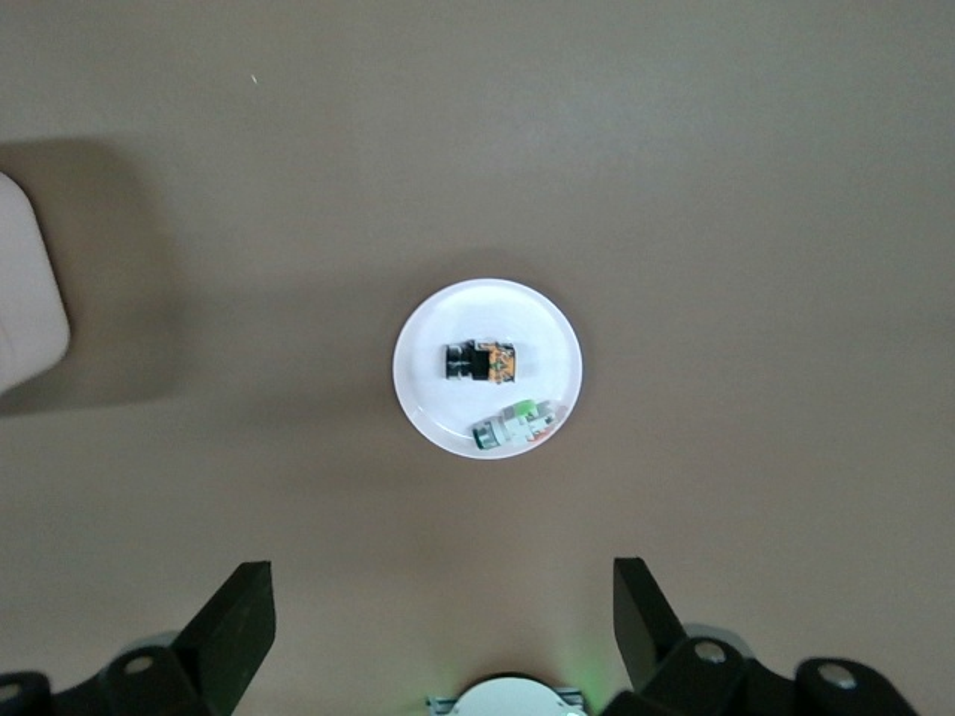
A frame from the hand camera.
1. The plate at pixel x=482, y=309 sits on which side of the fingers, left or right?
Right
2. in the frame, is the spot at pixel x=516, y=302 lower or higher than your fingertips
Higher
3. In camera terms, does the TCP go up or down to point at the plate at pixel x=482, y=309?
Up
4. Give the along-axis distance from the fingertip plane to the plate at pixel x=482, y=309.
Approximately 403 mm
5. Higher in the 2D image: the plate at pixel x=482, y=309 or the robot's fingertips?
The plate at pixel x=482, y=309
